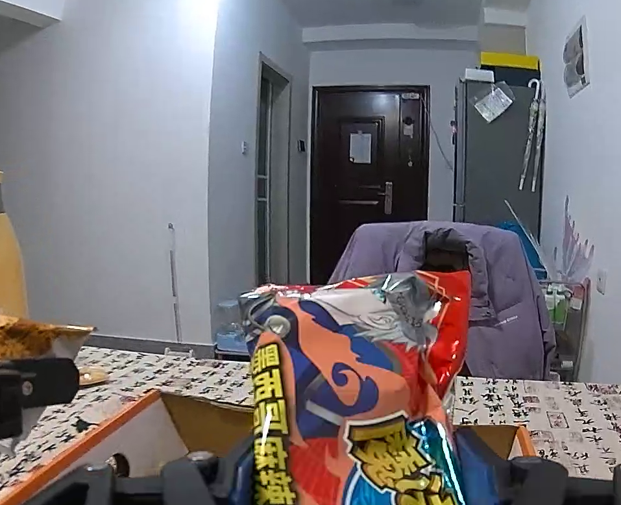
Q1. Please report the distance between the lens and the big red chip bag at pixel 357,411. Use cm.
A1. Estimated at 12.3 centimeters.

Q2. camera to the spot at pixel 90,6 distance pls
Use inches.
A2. It's about 113.3 inches away.

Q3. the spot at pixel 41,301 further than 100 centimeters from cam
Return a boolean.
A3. True

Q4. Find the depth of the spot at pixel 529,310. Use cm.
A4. Around 109.7 centimeters.

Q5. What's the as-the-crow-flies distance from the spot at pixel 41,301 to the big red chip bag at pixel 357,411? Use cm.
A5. It's about 364.9 centimeters.

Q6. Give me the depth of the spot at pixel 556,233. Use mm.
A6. It's roughly 2386 millimeters from the lens.

